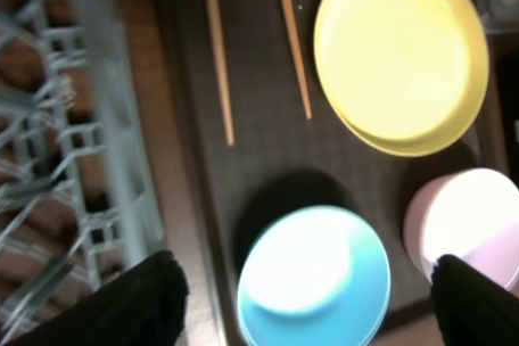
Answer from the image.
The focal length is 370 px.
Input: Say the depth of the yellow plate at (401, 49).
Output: 35.0 centimetres
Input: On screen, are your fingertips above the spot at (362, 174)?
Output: no
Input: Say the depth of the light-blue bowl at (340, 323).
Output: 30.0 centimetres
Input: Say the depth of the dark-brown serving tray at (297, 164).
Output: 31.4 centimetres
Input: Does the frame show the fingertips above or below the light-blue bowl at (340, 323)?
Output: above
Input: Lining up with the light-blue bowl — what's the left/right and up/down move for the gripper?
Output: right by 2.8 centimetres / down by 19.4 centimetres
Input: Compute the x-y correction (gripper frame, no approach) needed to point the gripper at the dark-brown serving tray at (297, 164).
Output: left by 0.7 centimetres / down by 8.4 centimetres
